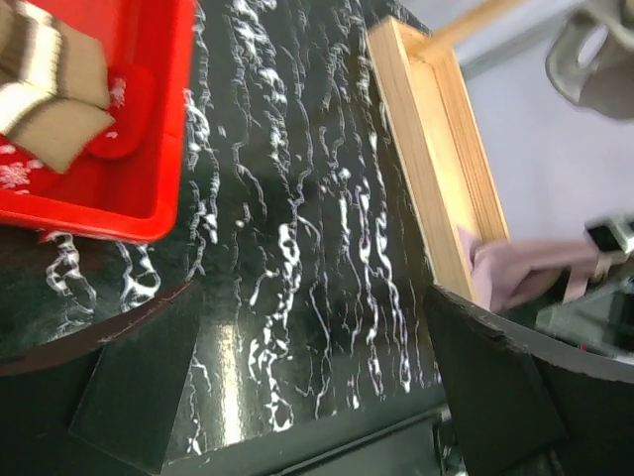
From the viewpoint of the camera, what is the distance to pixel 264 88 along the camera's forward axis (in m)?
0.438

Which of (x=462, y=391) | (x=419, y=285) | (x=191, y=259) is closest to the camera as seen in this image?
(x=462, y=391)

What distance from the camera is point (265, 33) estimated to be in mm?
457

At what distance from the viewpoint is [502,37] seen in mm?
874

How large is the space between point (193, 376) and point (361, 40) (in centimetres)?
54.8

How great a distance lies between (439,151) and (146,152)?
1.877ft

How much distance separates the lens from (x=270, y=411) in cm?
35.6

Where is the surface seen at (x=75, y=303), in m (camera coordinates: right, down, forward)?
(-0.168, 0.043, 0.265)

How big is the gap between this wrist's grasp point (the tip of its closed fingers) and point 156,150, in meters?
0.171

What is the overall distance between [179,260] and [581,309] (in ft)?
1.165

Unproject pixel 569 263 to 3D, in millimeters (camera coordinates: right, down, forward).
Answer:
(407, 35, 621)

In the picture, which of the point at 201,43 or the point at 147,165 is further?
the point at 201,43

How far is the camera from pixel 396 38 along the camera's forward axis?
59.3cm

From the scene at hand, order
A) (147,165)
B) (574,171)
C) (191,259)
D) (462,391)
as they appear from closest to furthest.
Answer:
(462,391) < (147,165) < (191,259) < (574,171)

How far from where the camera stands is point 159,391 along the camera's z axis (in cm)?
11.0

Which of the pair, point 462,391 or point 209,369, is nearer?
point 462,391

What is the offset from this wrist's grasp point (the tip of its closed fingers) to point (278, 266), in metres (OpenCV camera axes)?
(-0.039, 0.006, 0.249)

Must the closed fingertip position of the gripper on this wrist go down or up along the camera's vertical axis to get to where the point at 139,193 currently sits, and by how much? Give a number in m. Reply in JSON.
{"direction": "up", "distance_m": 0.051}

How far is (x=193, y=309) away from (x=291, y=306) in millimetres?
263

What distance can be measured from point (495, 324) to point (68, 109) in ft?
0.933

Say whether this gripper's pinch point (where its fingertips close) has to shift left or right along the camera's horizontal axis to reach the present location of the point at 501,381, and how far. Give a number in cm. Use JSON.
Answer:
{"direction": "right", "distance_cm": 4.4}

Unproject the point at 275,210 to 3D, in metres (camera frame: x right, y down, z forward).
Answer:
(-0.045, -0.033, 0.412)

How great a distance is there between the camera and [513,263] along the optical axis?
2.195 feet

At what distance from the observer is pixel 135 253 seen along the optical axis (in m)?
0.301

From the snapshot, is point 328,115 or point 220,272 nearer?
point 220,272

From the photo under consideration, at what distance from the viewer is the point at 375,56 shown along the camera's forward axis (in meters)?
0.619

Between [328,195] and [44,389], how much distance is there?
423 mm
